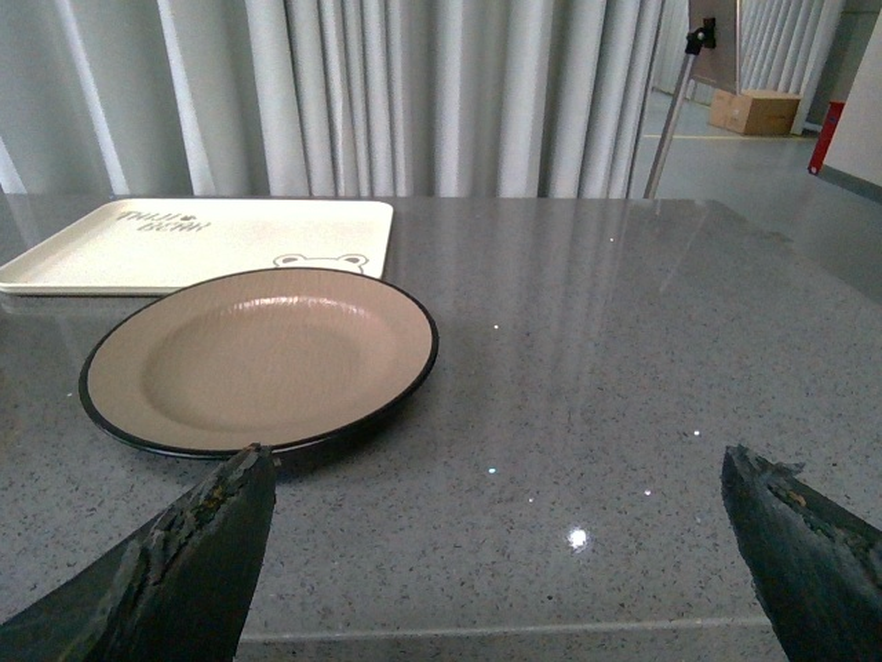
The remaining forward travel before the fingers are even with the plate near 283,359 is 266 millimetres.
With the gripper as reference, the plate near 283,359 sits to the left.
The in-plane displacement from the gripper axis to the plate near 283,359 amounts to 126 millimetres to the left and 147 millimetres down.
